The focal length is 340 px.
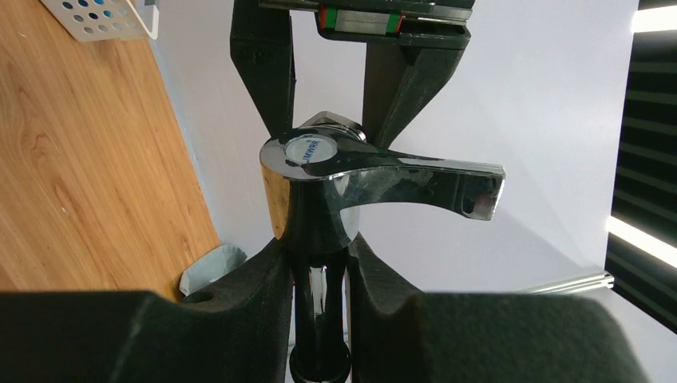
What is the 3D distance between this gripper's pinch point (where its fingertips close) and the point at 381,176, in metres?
0.06

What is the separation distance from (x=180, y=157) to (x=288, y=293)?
0.58 m

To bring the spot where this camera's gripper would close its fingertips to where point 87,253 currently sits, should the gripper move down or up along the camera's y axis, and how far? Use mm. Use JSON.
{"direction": "down", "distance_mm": 44}

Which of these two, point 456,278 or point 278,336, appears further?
point 456,278

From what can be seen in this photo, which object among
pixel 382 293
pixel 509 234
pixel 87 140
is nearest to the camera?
pixel 382 293

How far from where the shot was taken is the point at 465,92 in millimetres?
697

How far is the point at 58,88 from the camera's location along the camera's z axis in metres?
0.34

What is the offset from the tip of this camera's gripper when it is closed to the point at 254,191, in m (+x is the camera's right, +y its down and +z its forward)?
(-0.165, -0.014, 0.575)

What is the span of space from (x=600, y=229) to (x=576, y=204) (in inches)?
4.74

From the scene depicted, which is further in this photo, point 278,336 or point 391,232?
point 391,232

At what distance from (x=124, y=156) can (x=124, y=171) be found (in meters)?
0.02

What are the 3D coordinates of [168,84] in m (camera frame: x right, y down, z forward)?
(-0.306, -0.193, 0.622)

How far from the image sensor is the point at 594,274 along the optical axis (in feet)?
3.00

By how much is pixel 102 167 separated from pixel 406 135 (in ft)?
1.75

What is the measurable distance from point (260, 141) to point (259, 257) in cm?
60.9

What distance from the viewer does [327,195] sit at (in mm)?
95

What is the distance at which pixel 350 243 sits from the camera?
119 mm

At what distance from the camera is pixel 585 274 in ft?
3.04

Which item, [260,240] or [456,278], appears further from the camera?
[456,278]

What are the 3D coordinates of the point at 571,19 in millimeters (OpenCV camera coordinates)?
(467, -337, 672)

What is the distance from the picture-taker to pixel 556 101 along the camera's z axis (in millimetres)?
730

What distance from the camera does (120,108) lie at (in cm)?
45.0

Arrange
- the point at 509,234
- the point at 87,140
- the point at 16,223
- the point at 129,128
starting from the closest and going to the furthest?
the point at 16,223, the point at 87,140, the point at 129,128, the point at 509,234

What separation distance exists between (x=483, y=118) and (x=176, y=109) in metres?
0.62

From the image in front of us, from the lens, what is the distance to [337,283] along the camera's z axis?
0.11 meters

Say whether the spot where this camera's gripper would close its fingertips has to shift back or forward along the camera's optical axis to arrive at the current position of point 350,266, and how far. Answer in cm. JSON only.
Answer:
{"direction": "back", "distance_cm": 4.7}

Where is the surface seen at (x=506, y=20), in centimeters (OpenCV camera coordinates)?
(33.0, -32.7, 65.6)
